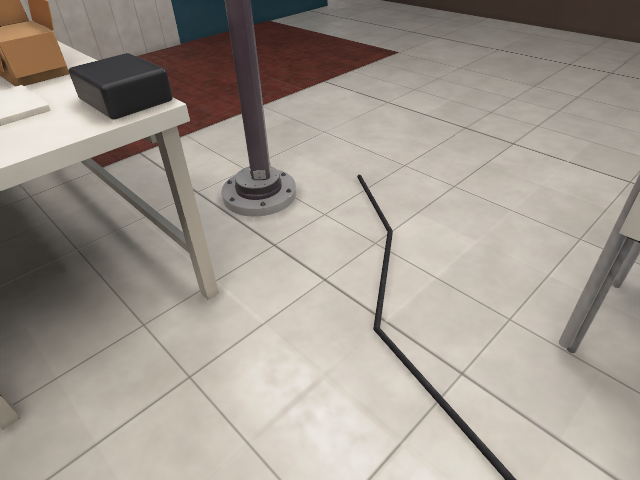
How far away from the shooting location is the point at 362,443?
1220 millimetres

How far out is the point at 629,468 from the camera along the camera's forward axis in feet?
3.762

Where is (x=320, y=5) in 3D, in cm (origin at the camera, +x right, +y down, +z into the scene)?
(0.6, -274.3, 522.3)

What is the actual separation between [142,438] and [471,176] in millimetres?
1839

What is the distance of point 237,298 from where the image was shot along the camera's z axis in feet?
5.435

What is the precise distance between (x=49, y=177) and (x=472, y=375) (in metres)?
2.298

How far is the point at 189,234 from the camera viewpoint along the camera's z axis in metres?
1.457

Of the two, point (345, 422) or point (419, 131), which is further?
point (419, 131)

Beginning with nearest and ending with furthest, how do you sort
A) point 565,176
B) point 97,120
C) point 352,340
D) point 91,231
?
point 97,120 → point 352,340 → point 91,231 → point 565,176

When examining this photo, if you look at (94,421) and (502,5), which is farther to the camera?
(502,5)

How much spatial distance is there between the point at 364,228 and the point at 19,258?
1466mm

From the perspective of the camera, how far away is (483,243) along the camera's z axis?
1.853 meters

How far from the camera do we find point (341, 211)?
206.2cm

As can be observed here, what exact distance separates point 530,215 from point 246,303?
4.280ft

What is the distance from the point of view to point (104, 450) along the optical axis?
1229 millimetres

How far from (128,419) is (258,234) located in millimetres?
898

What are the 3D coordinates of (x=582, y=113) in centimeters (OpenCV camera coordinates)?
(163.8, -78.9, 278.5)

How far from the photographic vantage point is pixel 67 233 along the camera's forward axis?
6.565 ft

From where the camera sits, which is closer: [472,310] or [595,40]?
[472,310]

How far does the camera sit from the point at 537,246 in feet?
5.994

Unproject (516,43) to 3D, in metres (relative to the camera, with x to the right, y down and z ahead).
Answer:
(1.730, -1.730, 3.932)

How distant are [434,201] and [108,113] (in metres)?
1.456

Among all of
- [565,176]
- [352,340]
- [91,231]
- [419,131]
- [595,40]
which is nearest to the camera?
[352,340]
